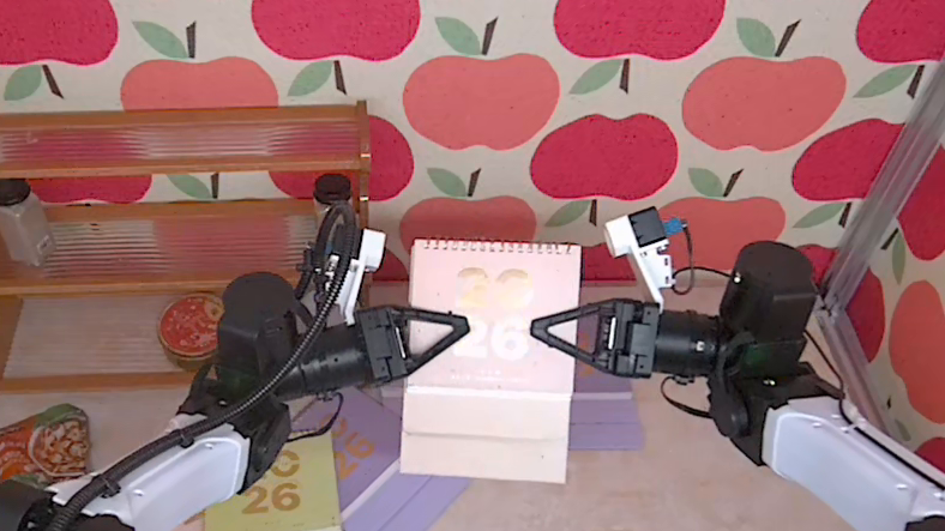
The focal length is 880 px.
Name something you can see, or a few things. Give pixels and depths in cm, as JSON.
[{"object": "glass jar", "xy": [20, 213], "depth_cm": 98.4}]
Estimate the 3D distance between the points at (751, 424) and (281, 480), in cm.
51.6
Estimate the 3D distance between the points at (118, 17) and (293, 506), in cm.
58.0
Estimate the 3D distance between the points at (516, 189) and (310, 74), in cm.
31.3
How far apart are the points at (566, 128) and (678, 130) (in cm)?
13.8
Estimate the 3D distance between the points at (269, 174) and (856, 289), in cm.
83.4
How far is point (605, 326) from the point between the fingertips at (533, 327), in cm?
6.4
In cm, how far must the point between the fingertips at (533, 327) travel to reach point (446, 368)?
8.7
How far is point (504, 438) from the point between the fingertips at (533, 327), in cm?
10.3
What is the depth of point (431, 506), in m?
1.010
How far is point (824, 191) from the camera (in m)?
1.154
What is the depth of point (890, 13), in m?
0.967
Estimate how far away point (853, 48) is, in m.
1.006
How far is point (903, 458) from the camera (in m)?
0.580
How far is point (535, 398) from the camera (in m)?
0.792
